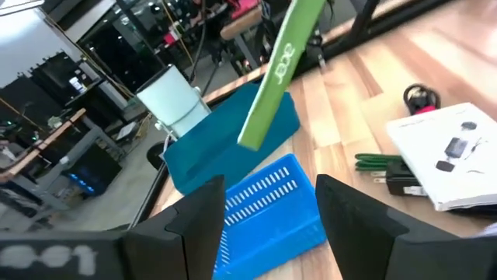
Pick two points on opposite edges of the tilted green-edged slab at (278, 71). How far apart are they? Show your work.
Actual size ≈ 1.5 cm
Edge pixels: (268, 67), (292, 76)
Size in the image = √((292 − 268)² + (76 − 67)²) = 26 px
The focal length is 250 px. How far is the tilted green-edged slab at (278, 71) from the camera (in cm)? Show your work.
Distance = focal length × actual size ÷ size in the image = 250 × 1.5 ÷ 26 = 14.4 cm
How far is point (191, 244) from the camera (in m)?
0.062
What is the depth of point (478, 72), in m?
0.343
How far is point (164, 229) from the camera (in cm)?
6.1
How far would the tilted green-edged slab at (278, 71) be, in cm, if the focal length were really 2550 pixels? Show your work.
Distance = focal length × actual size ÷ size in the image = 2550 × 1.5 ÷ 26 = 147.1 cm
